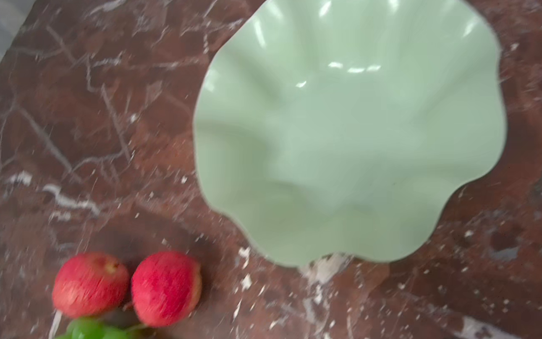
Tell me: the point at (425, 218) or the point at (333, 332), which is nearer the camera?
Answer:
the point at (425, 218)
Of the two, the point at (367, 294) and the point at (392, 55), which one is farther back?
Answer:
the point at (392, 55)
Depth estimate for the point at (530, 11), please.
Answer:
23.5 centimeters
